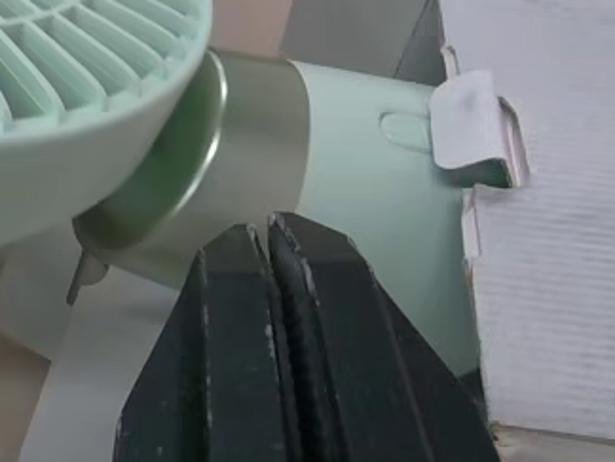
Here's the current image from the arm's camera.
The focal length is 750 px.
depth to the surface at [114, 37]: 114 mm.
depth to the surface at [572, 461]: 107 mm.
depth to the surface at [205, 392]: 63 mm.
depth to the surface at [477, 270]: 115 mm.
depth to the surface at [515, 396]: 103 mm.
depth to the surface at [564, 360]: 108 mm.
